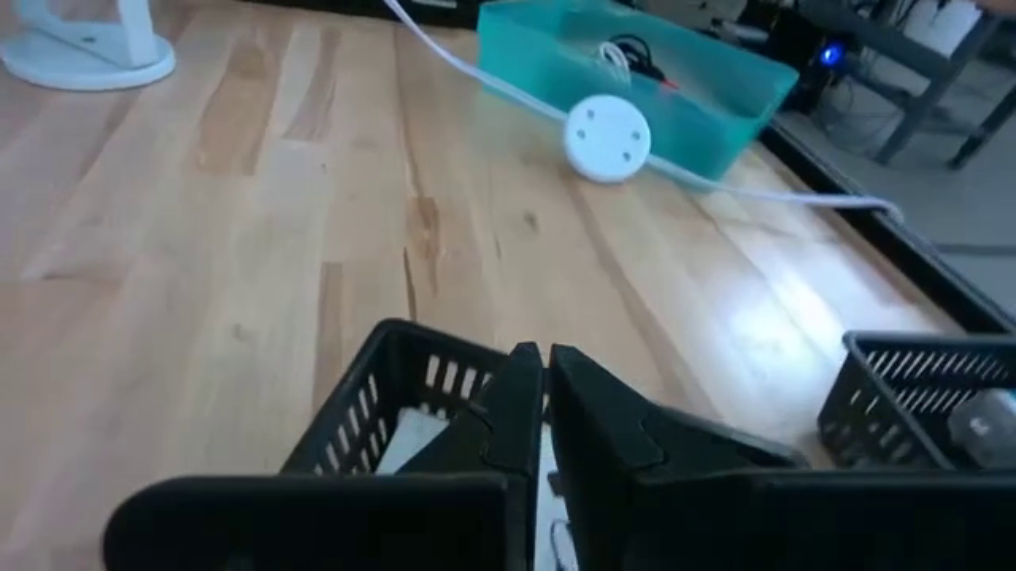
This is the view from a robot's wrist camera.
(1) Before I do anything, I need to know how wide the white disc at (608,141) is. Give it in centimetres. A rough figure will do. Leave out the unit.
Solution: 7
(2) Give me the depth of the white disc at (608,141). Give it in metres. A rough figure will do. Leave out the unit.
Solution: 0.39
